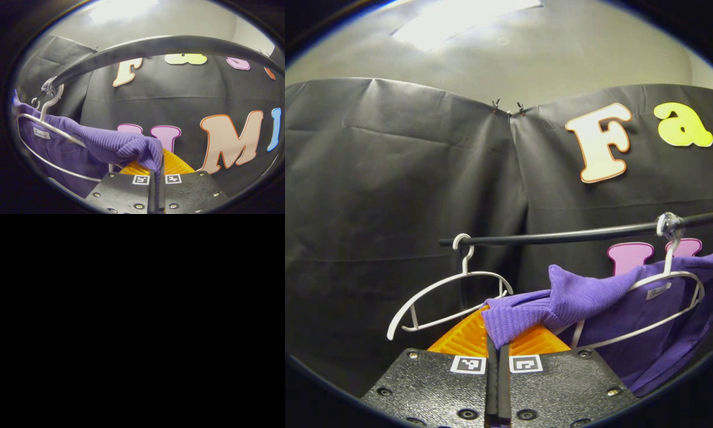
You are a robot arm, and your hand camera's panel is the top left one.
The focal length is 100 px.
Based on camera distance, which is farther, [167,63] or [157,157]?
[167,63]

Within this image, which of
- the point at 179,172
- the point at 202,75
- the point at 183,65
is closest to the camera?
the point at 179,172

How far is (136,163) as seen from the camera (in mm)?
91

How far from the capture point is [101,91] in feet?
1.929

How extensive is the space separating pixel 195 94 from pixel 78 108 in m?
0.690

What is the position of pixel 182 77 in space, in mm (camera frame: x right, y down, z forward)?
(179, -158, 393)

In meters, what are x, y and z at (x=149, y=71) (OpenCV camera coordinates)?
(0.031, -0.218, 0.486)

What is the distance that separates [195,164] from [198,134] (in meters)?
0.151

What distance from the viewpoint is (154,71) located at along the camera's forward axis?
1.541 feet

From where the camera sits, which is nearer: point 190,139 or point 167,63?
point 190,139

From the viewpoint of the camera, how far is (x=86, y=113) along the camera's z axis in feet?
1.828

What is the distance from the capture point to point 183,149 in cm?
30.8

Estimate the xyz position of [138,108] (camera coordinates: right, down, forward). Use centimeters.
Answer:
(-1.7, 0.8, 43.6)

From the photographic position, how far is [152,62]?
0.505 meters

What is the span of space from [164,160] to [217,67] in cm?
51.9

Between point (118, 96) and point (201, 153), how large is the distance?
0.508 m

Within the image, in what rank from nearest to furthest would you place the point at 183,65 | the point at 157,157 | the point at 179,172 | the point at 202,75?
the point at 179,172, the point at 157,157, the point at 202,75, the point at 183,65

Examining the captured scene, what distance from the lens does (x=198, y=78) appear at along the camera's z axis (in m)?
0.355

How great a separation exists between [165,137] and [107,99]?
413 mm

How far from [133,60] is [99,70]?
1.063ft

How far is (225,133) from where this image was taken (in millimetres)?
230

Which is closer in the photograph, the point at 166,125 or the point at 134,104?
the point at 166,125

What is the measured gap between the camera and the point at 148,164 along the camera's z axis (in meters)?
0.084
